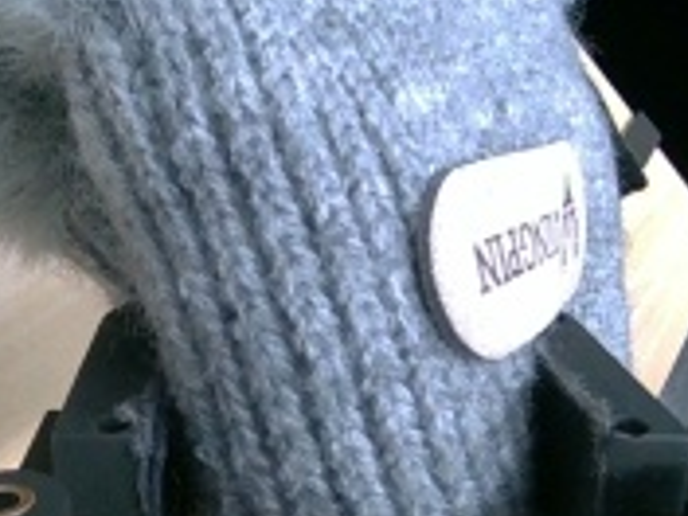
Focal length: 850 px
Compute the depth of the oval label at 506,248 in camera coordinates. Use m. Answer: Around 0.084 metres
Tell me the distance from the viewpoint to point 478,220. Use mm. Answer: Around 81 millimetres
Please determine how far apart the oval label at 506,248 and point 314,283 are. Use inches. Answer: Around 0.8 inches
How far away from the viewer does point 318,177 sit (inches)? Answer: Around 3.0 inches
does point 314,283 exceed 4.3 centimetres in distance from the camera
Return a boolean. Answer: True
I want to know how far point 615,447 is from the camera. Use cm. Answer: Around 7.4 centimetres
